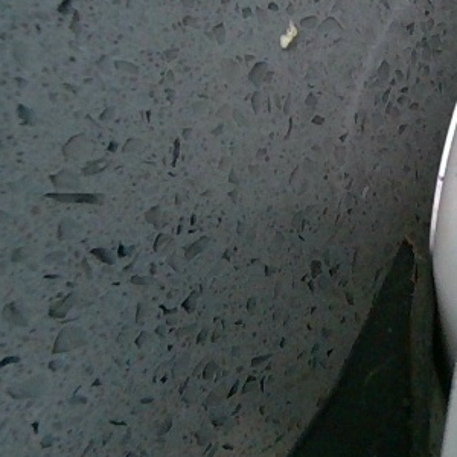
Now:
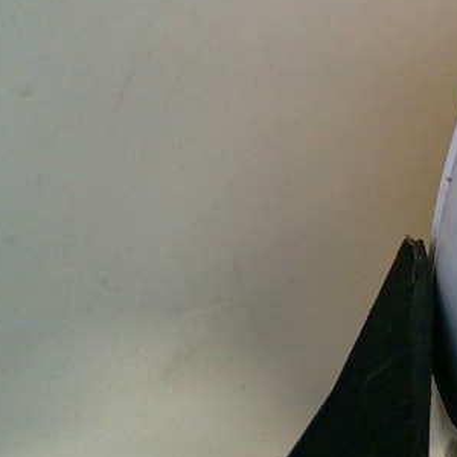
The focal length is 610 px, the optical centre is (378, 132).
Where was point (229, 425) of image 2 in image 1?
out of view
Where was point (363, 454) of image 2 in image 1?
on the gripper
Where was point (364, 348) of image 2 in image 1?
on the gripper
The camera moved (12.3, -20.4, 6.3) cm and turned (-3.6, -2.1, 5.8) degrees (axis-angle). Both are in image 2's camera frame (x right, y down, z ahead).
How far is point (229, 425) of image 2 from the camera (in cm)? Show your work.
In image 1: out of view, so can't triangulate
Estimated depth ~ 10.4 cm
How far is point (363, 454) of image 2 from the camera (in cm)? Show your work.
In image 1: it moves with the camera, so can't triangulate
Estimated depth ~ 6.0 cm
